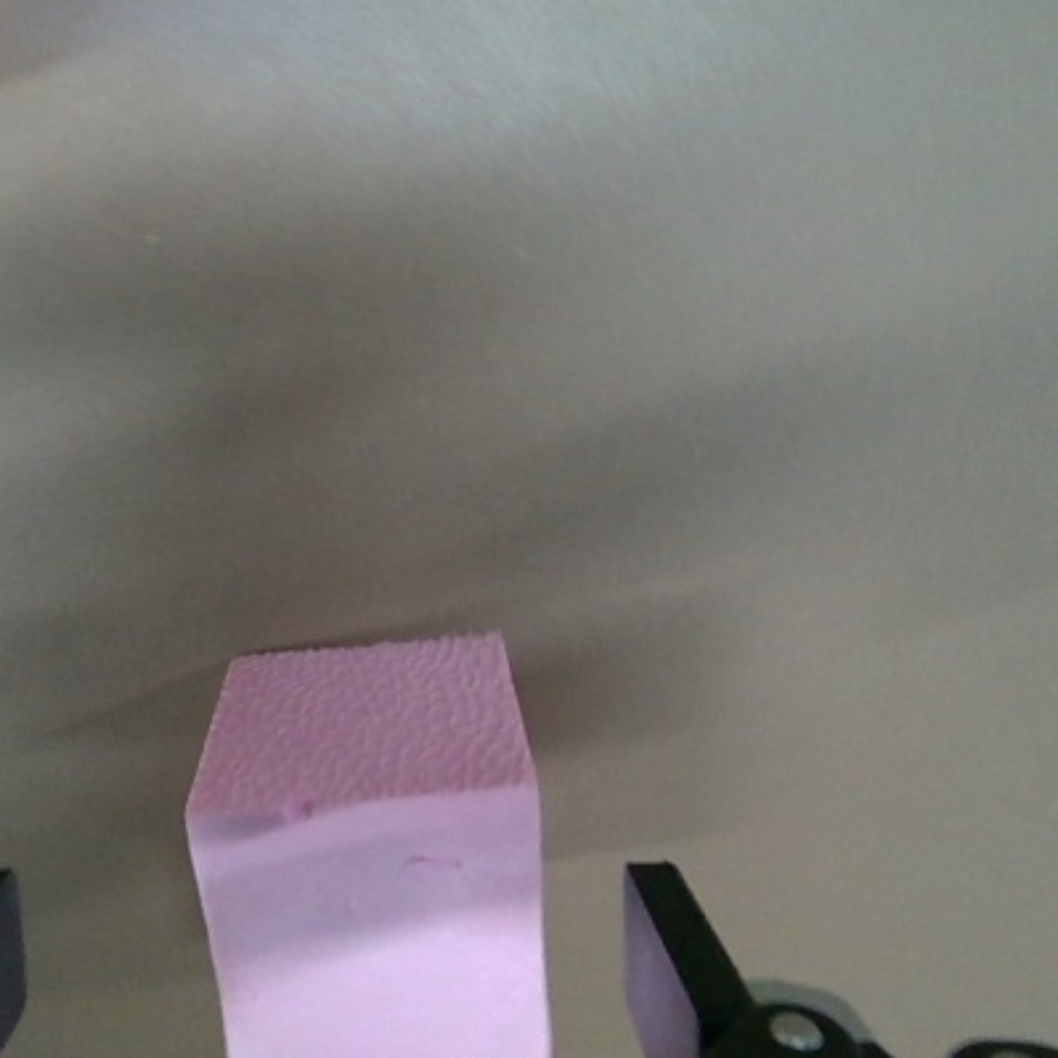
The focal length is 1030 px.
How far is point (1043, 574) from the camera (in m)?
0.218
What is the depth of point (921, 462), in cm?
20.9
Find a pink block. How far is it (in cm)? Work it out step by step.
Location: (367, 794)
Edges: (197, 879), (540, 850)
Size in pixels = √((540 - 197)² + (879 - 850)²) = 344 px
Physical size ≈ 5.8 cm
Distance from the camera = focal length · physical size / size in pixels = 1030 · 5.8 / 344 = 17.4 cm
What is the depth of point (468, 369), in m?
0.203
